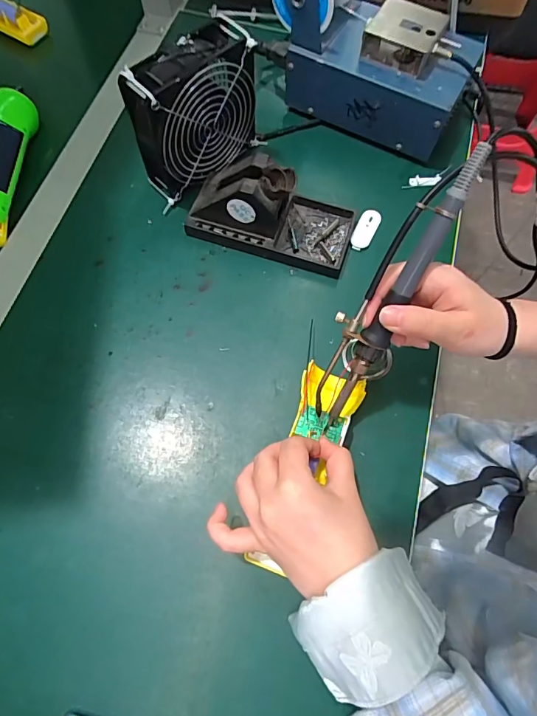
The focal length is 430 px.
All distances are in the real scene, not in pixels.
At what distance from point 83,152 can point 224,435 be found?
1.154 feet

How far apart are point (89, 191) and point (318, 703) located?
0.50m

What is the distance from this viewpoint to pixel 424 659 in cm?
23.8

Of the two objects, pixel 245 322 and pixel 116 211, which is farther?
pixel 116 211

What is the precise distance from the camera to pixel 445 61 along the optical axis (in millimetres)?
428

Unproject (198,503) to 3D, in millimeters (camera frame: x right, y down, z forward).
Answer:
(-56, 116, 346)

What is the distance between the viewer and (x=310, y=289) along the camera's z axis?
42.5 cm

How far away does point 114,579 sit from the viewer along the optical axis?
329mm

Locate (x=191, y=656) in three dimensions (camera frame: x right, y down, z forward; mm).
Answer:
(-55, 214, 311)

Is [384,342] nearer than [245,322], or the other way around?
[384,342]

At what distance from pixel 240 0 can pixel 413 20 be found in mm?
296

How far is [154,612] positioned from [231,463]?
0.12 metres

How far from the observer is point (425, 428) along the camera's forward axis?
0.37m

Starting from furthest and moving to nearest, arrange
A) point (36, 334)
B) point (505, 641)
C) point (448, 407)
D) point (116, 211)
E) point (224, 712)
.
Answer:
point (448, 407) > point (116, 211) > point (36, 334) > point (224, 712) > point (505, 641)

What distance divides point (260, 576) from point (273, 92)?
1.693 ft

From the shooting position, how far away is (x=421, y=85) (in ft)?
1.39

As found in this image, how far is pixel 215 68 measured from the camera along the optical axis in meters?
0.36

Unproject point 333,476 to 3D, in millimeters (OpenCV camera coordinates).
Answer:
(45, 82, 300)

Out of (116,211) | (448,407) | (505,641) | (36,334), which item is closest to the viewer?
(505,641)

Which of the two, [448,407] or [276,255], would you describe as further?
[448,407]

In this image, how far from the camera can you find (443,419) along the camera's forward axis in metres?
0.54

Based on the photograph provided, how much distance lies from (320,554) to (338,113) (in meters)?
0.44

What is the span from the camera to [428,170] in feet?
1.54
